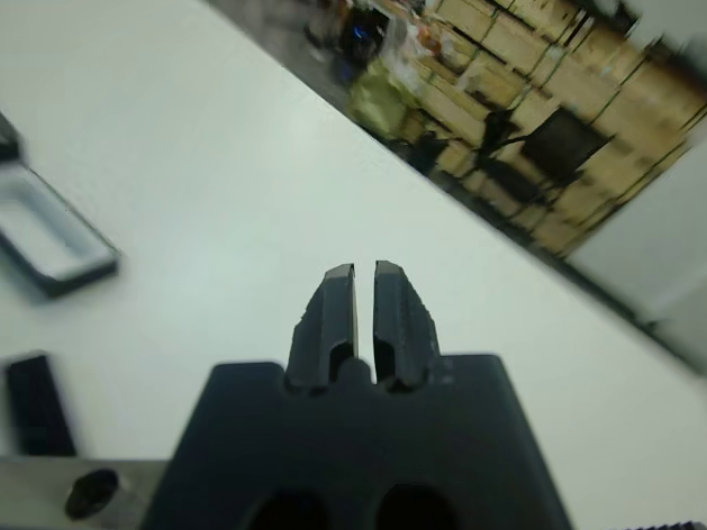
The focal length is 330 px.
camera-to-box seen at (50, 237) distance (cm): 24.9
